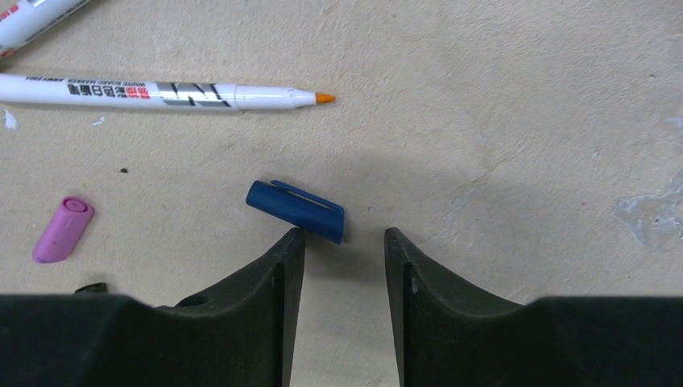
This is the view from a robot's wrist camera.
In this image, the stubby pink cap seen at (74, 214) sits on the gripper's left.
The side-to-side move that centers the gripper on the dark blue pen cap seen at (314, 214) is 1.2cm to the left.
